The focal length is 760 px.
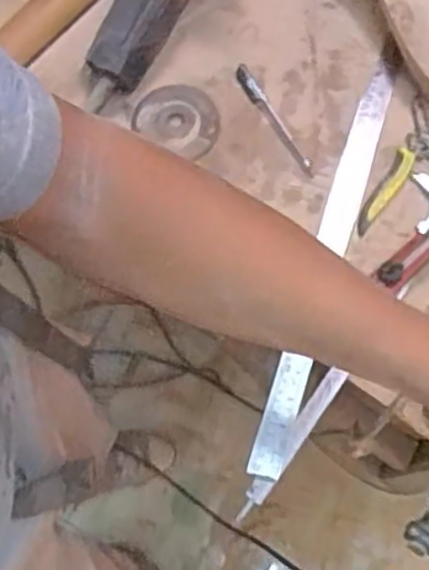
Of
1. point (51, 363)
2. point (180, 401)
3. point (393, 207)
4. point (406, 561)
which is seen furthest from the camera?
point (180, 401)

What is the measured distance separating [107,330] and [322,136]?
2.463 feet

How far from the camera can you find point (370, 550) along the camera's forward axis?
1.300 m

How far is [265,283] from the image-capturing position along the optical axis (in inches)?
15.00

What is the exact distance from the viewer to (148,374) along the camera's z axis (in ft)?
4.550

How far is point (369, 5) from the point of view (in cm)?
80.6

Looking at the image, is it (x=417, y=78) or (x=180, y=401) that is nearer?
(x=417, y=78)

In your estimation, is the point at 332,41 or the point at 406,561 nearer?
the point at 332,41

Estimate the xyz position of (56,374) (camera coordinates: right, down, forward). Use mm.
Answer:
(-137, 77, 661)

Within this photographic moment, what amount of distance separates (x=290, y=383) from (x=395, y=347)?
1.038ft

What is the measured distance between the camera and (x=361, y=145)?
768 millimetres

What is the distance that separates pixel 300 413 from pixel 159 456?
2.216 ft

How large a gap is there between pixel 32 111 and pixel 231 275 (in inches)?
4.88

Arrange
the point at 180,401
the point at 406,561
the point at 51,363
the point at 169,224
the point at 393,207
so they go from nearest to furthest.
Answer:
1. the point at 169,224
2. the point at 51,363
3. the point at 393,207
4. the point at 406,561
5. the point at 180,401

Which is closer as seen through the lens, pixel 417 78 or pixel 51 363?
pixel 51 363

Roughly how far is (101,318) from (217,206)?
1.068 metres

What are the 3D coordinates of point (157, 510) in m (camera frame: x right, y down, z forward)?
(-0.102, 0.401, 1.369)

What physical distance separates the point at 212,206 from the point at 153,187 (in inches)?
1.23

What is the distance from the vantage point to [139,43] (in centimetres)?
78.0

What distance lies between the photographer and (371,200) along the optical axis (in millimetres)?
749

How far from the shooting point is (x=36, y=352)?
0.619 meters

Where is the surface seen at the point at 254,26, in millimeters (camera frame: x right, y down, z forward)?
(44, -285, 819)

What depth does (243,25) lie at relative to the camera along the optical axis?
2.693 ft
